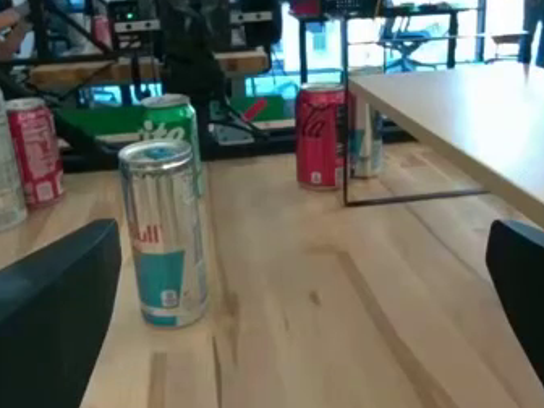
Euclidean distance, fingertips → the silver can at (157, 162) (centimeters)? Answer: about 26.5 centimeters
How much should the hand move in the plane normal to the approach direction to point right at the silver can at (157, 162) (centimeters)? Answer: left by 8.7 centimeters and down by 7.3 centimeters
